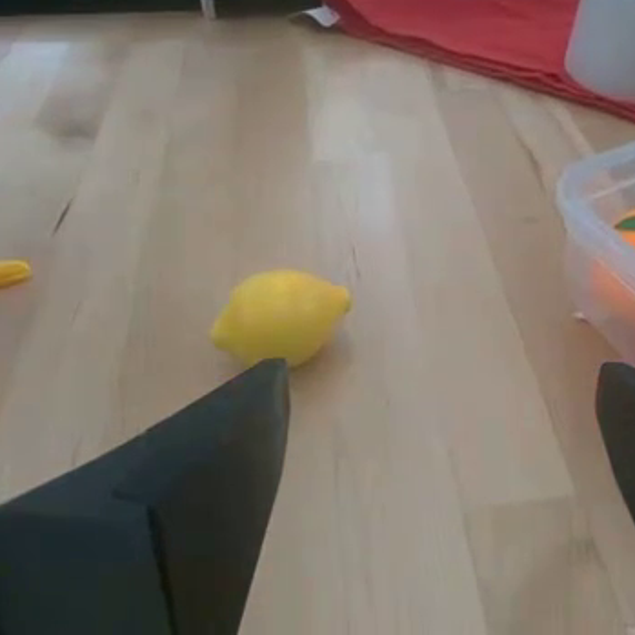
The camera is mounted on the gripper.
To bring the lemon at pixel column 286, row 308 within the gripper's grasp, should the gripper travel toward the camera image's left side?
Yes.
If the gripper's shell got scuffed by the lemon, which side, right or left in the camera's view, would the scuff least likely be on?
Right.
